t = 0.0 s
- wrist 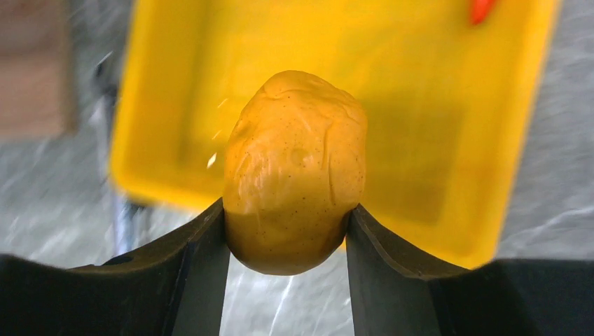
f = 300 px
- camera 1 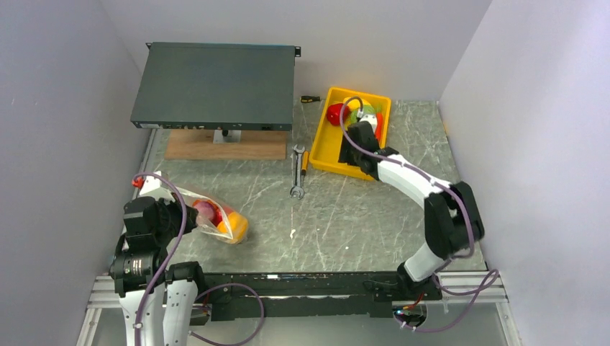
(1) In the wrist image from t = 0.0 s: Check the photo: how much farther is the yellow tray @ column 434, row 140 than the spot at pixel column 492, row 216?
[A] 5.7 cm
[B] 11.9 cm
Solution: A
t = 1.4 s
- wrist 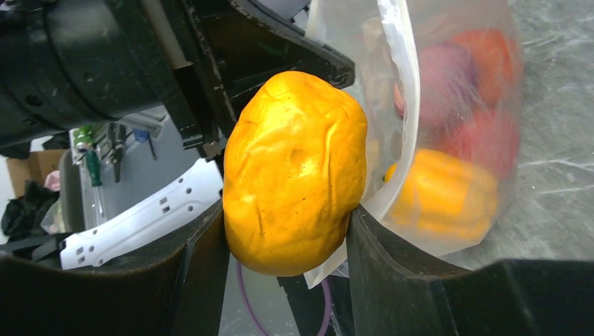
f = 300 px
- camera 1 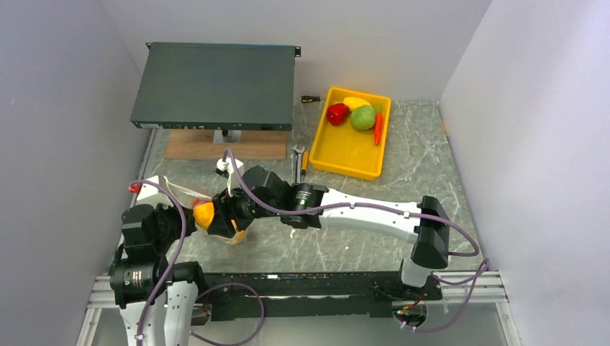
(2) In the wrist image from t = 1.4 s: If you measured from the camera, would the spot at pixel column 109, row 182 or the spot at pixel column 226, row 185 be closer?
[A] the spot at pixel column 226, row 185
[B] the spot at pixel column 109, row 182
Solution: A
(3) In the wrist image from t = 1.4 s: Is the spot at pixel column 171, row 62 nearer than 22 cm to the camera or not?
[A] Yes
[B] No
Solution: A
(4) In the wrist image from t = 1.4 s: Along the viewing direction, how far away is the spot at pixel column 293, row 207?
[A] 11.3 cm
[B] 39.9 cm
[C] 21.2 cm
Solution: A
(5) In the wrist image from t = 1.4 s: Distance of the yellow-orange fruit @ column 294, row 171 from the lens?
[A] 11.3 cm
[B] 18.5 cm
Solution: A
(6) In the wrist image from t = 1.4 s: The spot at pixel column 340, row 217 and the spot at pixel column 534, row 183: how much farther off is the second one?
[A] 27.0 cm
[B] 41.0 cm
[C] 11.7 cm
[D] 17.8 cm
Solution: D
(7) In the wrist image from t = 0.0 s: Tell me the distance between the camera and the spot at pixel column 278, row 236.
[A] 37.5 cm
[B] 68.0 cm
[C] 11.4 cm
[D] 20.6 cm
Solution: C
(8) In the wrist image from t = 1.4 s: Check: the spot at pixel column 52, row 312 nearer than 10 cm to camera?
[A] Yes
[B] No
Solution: A
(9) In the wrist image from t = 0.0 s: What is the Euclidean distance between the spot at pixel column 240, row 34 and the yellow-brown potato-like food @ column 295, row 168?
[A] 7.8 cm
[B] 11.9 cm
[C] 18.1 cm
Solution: C
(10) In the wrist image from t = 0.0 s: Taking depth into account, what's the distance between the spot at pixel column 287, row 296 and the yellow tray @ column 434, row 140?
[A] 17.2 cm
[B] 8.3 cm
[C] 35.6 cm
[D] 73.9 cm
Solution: A
